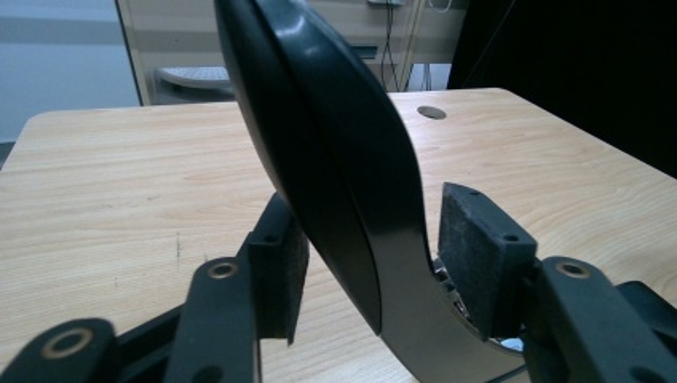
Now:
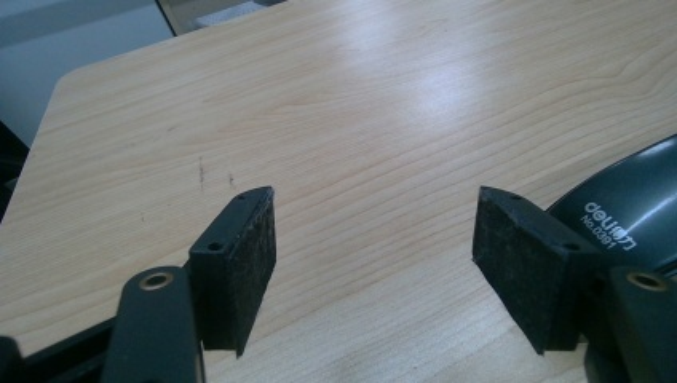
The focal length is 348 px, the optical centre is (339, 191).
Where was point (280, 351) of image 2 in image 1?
out of view
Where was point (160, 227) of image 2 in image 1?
[134, 295]
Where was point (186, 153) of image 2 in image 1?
[164, 226]
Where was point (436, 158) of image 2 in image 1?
hidden
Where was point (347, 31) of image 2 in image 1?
hidden
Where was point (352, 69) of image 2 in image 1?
hidden
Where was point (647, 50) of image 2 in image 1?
[522, 214]
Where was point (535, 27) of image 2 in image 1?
[455, 178]
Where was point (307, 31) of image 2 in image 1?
hidden
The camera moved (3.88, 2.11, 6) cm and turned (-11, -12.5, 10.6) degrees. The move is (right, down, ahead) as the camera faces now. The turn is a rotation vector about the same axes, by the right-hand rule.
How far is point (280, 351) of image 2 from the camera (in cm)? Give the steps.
Same point in image 1: out of view, so can't triangulate
Depth ~ 16.2 cm
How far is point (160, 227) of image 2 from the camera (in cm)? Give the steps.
Same point in image 1: (134, 295)
Lens distortion: small
Without the rotation = (134, 295) rotated by (11, 12.5, -10.6) degrees = (245, 244)
Disparity in x = 245 - 160 = 85 px
Pixels from centre = 245 - 339 = -94 px
Depth = (focal length * move right - pixels from centre * move ahead) / disparity = (348 * 3.88 - (-94) * 6) / 85 = (1350.24 - (-564)) / 85 = 1914.24 / 85 = 22.5 cm
